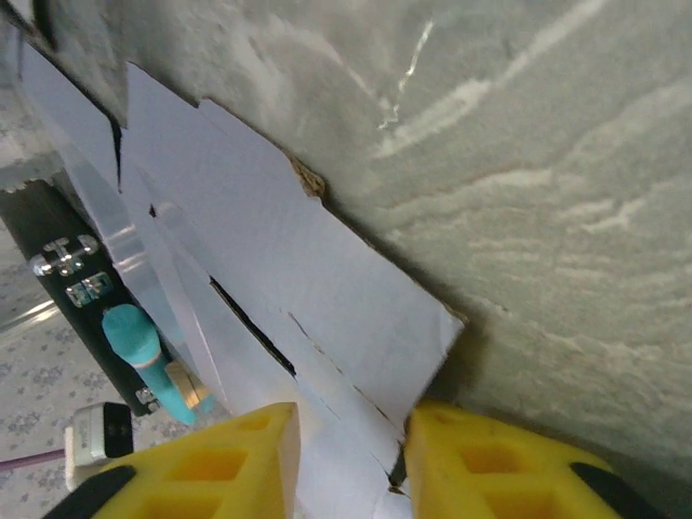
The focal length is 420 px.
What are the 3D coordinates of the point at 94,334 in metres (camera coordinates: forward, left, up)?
(0.479, 0.289, -0.085)

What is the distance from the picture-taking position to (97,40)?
150mm

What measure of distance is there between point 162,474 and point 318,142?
6.3 cm

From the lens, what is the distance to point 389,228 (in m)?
0.08

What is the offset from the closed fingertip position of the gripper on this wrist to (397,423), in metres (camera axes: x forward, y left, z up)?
(0.005, -0.011, -0.003)

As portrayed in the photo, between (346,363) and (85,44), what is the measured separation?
0.524 ft

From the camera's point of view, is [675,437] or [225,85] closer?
[675,437]

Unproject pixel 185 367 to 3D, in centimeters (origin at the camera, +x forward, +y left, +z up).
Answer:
(43.7, 16.8, -11.1)

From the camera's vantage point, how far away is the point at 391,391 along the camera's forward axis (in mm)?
95

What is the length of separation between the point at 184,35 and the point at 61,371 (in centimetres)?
92.6

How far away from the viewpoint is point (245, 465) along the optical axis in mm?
66

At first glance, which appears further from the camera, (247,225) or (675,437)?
(247,225)

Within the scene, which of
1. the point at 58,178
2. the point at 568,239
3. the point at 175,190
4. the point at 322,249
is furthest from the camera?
the point at 58,178

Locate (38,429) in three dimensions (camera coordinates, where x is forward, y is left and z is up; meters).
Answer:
(0.760, 0.562, -0.309)

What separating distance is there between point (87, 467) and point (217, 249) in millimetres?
260

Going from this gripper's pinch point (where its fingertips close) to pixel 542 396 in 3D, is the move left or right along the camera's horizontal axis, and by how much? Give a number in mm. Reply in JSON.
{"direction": "right", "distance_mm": 32}

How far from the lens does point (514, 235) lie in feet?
0.20

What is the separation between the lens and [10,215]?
18.82 inches

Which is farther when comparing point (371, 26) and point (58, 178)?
point (58, 178)

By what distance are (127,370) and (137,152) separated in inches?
17.71

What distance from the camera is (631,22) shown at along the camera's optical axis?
0.129 ft

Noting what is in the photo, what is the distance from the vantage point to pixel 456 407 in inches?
3.34

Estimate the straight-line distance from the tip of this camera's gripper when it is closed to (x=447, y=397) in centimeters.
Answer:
2.2

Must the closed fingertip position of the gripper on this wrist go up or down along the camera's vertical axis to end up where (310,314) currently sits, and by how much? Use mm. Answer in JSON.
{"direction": "up", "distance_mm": 21}

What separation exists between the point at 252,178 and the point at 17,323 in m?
0.96

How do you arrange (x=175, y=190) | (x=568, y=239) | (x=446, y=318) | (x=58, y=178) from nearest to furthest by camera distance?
(x=568, y=239)
(x=446, y=318)
(x=175, y=190)
(x=58, y=178)

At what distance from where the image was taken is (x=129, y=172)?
0.635 ft
